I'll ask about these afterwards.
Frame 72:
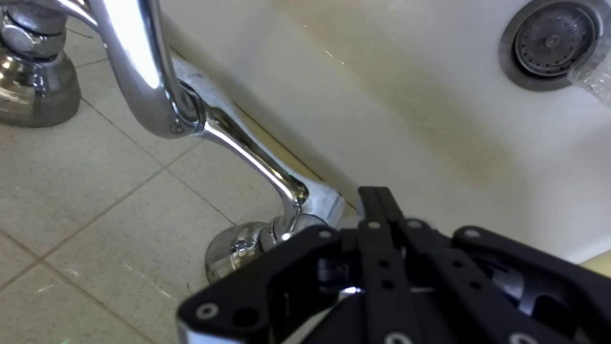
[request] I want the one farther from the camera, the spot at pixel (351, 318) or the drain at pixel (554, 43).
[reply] The drain at pixel (554, 43) is more distant.
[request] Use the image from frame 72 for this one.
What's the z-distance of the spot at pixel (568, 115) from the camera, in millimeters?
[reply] Close to 424 millimeters.
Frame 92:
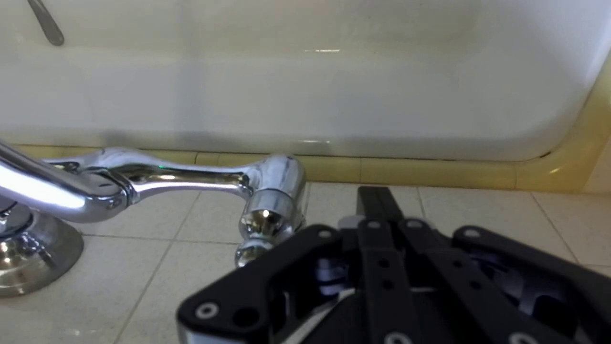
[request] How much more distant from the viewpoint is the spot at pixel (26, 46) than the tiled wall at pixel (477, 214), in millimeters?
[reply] It's 171 millimeters farther away.
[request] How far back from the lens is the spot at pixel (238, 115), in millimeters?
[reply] Around 394 millimeters.
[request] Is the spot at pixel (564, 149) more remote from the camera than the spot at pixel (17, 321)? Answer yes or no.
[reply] Yes.
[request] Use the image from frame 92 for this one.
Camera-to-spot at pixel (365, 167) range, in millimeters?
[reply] 364 millimeters, roughly.
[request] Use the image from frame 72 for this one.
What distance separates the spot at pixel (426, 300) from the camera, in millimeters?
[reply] The depth is 92 millimeters.
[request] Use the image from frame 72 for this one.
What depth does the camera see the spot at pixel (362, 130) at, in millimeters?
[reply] It's roughly 435 millimeters from the lens.
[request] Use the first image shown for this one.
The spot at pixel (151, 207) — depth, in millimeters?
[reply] Looks like 254 millimeters.
